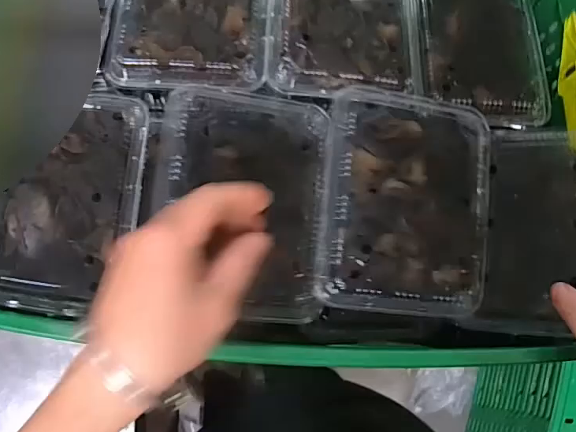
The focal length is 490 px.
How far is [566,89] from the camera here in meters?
0.421

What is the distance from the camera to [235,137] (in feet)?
1.228

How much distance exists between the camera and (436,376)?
4.431ft

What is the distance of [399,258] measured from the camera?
35.8 centimetres

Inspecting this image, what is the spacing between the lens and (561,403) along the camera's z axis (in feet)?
3.094

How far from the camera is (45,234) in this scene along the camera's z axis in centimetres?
32.6

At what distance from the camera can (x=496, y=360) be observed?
0.975 ft
